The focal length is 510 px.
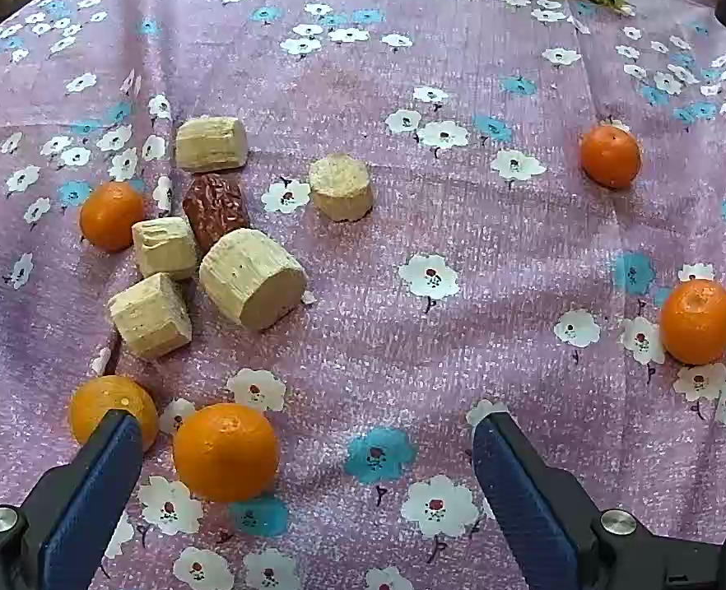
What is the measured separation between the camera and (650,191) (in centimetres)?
24.3

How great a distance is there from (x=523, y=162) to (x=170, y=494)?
22.7cm

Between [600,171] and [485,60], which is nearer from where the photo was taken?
[600,171]

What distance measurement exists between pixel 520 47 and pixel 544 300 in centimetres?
20.7

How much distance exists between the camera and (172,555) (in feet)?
0.506

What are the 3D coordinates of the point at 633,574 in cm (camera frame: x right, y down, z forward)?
(4.6, 4.6, 6.6)

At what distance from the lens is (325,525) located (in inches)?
6.43

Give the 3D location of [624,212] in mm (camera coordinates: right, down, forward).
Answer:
(136, -41, 233)

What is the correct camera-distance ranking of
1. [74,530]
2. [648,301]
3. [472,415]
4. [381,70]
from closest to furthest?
[74,530]
[472,415]
[648,301]
[381,70]

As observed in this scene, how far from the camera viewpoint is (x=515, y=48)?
0.313 m

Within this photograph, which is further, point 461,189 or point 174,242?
point 461,189

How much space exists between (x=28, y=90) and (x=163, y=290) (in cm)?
28.3

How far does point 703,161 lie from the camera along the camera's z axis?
25.4 cm

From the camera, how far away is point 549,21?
0.337 metres

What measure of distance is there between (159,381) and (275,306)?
0.184 feet

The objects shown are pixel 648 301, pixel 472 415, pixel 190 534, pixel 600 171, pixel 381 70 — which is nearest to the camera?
pixel 190 534

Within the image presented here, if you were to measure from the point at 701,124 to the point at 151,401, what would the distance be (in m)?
0.362

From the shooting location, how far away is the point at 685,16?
364 mm

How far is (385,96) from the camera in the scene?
28.1 centimetres

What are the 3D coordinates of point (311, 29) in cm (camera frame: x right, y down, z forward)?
(-3.3, -19.3, 33.0)

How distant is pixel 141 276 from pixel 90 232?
0.127 ft

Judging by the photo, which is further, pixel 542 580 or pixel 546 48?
pixel 546 48

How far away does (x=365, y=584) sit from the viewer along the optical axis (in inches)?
6.01
